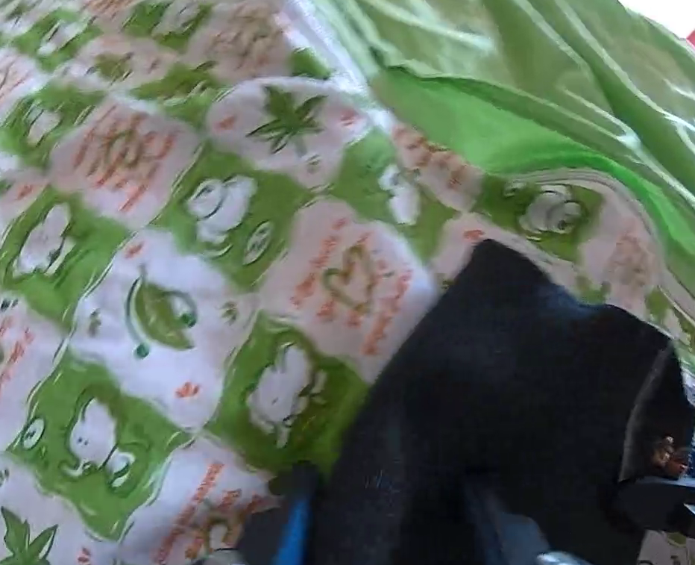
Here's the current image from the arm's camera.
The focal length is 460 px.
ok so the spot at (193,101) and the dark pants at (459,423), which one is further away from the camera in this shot The spot at (193,101)
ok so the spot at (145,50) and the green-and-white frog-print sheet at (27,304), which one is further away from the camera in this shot The spot at (145,50)
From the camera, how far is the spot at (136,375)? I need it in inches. 4.7 in
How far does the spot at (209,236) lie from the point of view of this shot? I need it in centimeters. 13.8 cm
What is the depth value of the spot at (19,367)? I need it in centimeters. 11.1 cm
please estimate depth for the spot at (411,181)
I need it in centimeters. 15.5 cm
